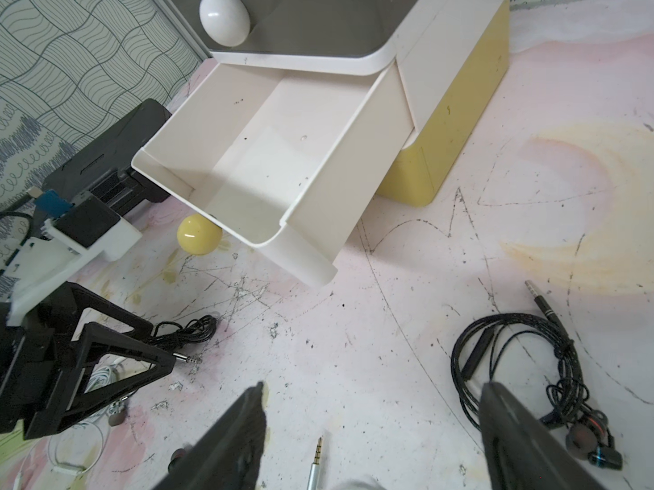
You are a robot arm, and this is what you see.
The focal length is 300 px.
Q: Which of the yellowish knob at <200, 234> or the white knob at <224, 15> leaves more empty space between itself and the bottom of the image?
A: the white knob
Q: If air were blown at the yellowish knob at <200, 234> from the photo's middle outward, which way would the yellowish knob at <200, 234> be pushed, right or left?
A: left
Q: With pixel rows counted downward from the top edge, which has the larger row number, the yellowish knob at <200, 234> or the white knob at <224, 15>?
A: the yellowish knob
